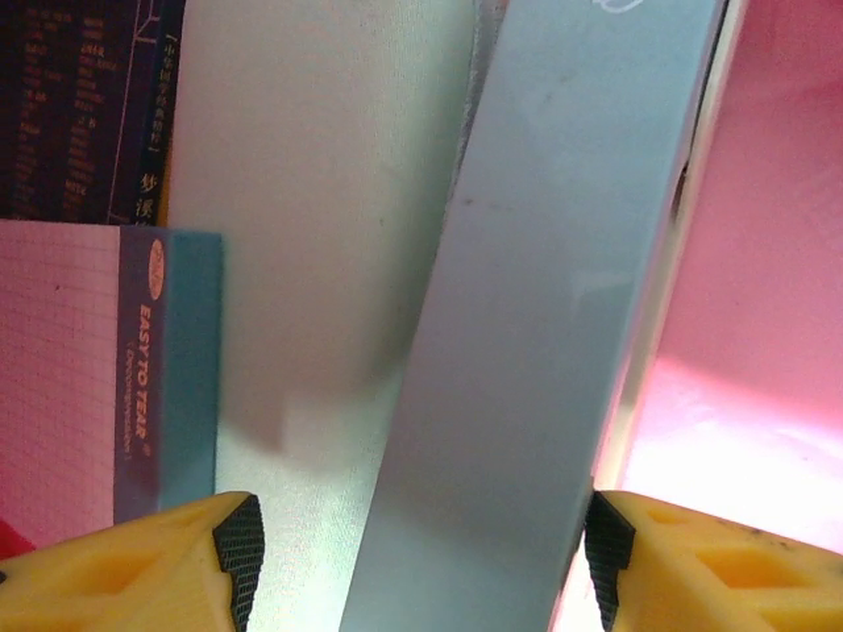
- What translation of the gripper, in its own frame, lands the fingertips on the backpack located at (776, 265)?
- right: 8.2 cm / up: 3.2 cm / forward: 4.4 cm
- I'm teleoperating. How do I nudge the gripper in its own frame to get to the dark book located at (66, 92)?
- left: 10.6 cm / up: 6.7 cm / forward: 9.8 cm
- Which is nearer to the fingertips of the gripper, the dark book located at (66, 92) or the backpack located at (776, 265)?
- the backpack
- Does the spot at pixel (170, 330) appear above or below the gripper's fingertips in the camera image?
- above
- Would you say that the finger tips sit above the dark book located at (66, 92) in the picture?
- no
